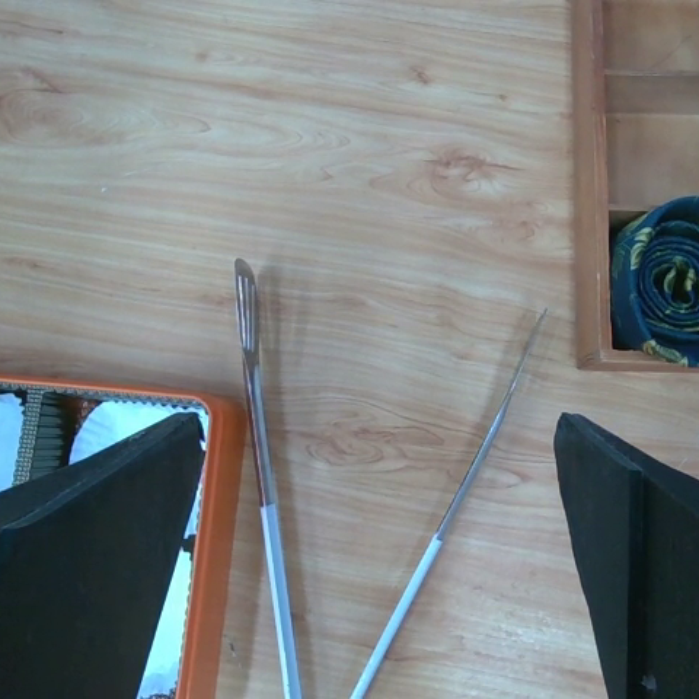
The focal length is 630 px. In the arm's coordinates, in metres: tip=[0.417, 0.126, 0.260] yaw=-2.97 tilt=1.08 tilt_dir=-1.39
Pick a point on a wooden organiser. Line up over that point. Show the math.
Wooden organiser: at (663, 175)
Going straight down, the gripper lands at: (399, 459)
Gap right in the image ≈ 0.171 m
Gap up in the image ≈ 0.178 m
Image right, in the arm's axes = (cos(yaw), sin(yaw)) = (cos(-2.97), sin(-2.97)) = (-0.985, -0.171)
Image up, in the arm's axes = (-sin(yaw), cos(yaw)) = (0.171, -0.985)
Move = gap right * image right + gap up * image up = 0.171 * (-0.985, -0.171) + 0.178 * (0.171, -0.985) = (-0.138, -0.205) m
Goal = tip + move = (0.417, 0.126) + (-0.138, -0.205) = (0.279, -0.079) m
Distance to move = sqrt((-0.138)^2 + (-0.205)^2) = 0.247 m
Lined up before the move (within 0.02 m)? 0.247 >= 0.02, so no
